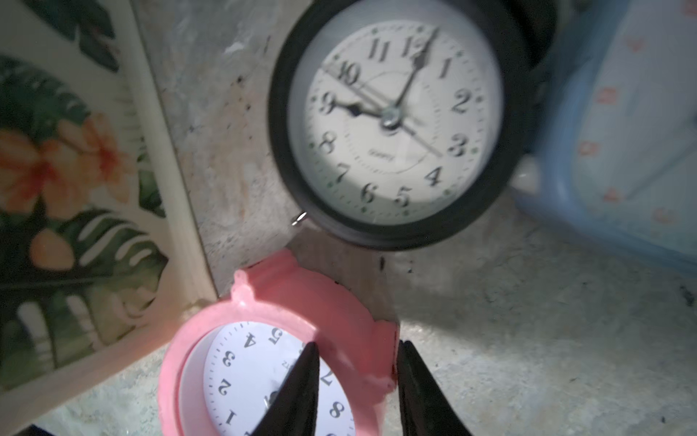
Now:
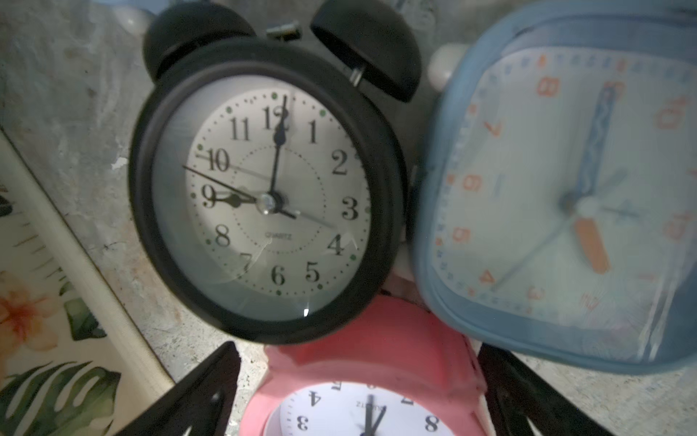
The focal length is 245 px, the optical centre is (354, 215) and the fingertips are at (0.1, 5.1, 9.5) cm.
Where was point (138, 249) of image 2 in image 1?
[226, 134]
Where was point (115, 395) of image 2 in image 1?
[161, 276]
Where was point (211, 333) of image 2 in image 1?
[271, 237]
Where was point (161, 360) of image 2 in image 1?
[208, 259]
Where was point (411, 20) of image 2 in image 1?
out of view
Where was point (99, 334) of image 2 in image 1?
[160, 213]
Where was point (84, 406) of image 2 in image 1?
[136, 269]
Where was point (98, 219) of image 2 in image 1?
[193, 99]
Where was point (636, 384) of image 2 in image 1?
out of view
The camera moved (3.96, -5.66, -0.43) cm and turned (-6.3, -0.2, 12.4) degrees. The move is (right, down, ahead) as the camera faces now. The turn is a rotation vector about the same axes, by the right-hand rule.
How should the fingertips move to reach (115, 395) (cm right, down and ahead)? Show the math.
Match in image 1: (161, 276)
Lens distortion: small, but non-square pixels can throw off triangulation
Depth: about 13.5 cm
Right of the camera: about -13.2 cm
Down from the camera: about 9.2 cm
Offset = (right, down, depth) - fingertips = (-13.2, 9.2, 13.5) - (0.1, 5.1, 9.5) = (-13.3, 4.1, 4.0) cm
Between the fingers? no
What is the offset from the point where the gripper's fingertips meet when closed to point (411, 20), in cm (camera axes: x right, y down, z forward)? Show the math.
Match in image 1: out of view, so can't triangulate
Depth: about 9.4 cm
Right of the camera: about 2.2 cm
Down from the camera: about -7.0 cm
Offset = (right, down, depth) - fingertips = (2.2, -7.0, 9.4) - (0.1, 5.1, 9.5) = (2.1, -12.1, -0.1) cm
Between the fingers? no
